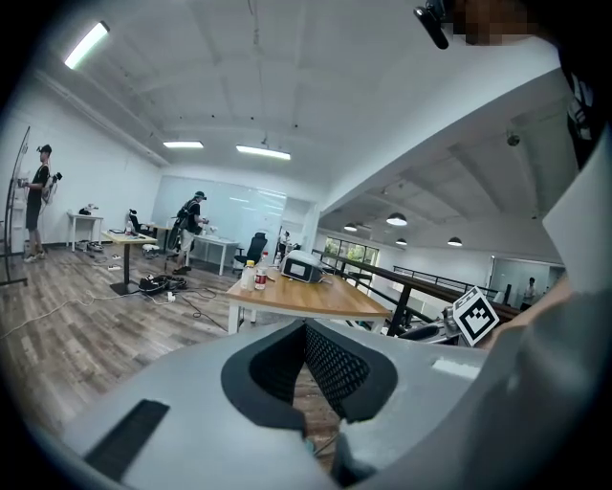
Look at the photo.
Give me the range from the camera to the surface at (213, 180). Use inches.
150.4 in
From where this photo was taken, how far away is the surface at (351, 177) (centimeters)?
247.9 cm
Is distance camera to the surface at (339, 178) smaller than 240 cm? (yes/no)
no
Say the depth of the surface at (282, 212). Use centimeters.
422.6 cm
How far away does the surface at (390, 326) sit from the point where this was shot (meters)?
1.041 m
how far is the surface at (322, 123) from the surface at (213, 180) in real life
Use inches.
138.3 in
